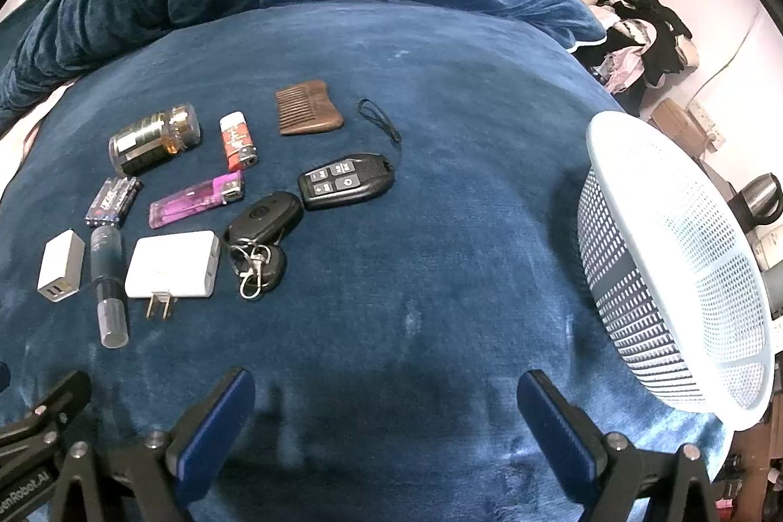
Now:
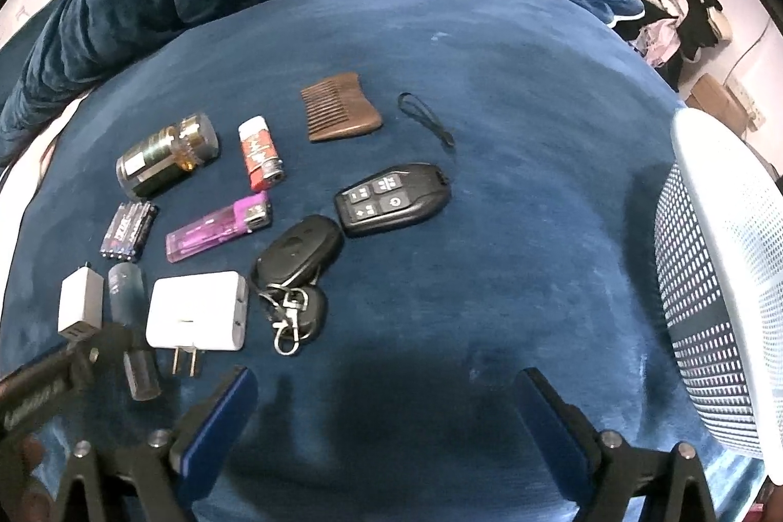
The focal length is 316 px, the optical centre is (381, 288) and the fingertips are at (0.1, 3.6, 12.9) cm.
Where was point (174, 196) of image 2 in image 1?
[156, 175]
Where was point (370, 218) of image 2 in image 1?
[326, 194]
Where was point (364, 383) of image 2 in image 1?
[313, 321]
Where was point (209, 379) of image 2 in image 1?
[180, 324]
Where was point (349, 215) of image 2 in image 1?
[309, 191]
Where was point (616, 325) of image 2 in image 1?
[537, 286]
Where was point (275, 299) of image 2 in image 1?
[244, 250]
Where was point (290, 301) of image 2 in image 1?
[256, 254]
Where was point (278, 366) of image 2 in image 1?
[241, 309]
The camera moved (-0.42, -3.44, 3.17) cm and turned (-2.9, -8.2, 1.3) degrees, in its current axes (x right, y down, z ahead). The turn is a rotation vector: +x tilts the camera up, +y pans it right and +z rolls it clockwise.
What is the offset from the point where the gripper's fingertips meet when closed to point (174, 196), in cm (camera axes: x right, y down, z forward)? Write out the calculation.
In image 1: (156, 175)
Lens distortion: too large to triangulate
Depth by eye: about 20.3 cm
Right of the camera: about -16.3 cm
Down from the camera: about -7.3 cm
Offset = (right, down, depth) - fingertips = (-16.3, -7.3, 20.3) - (0.1, 3.6, 12.9) = (-16.4, -10.9, 7.4) cm
Between the fingers? no
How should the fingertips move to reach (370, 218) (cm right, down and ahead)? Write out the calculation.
In image 1: (326, 194)
Lens distortion: too large to triangulate
Depth by eye: about 16.9 cm
Right of the camera = (x - centre x) * depth / focal length = (370 - 381) * 16.9 / 316 = -0.6 cm
Down from the camera = (y - centre y) * depth / focal length = (218 - 288) * 16.9 / 316 = -3.7 cm
Offset = (right, down, depth) - fingertips = (-0.6, -3.7, 16.9) - (0.1, 3.6, 12.9) = (-0.7, -7.3, 4.0) cm
Between the fingers? no
